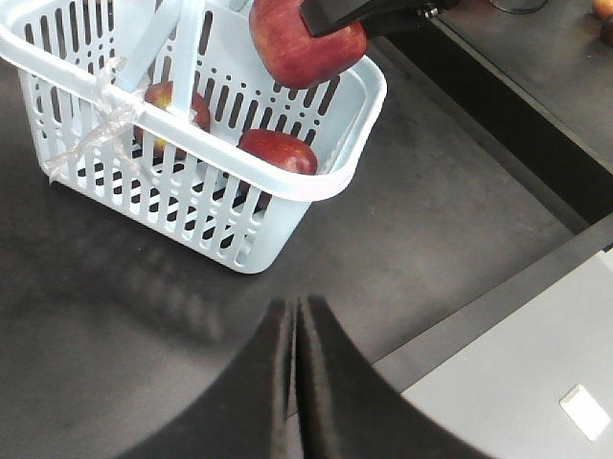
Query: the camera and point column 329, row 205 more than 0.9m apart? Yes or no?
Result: no
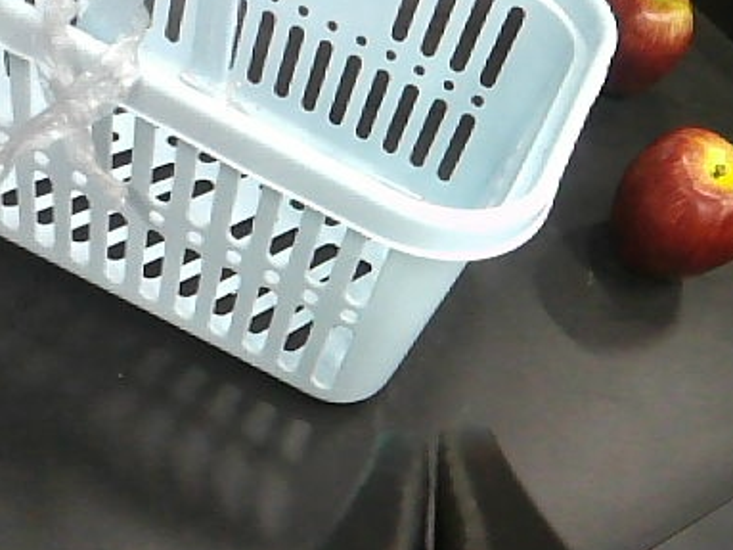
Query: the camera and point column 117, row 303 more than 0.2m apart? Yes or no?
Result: yes
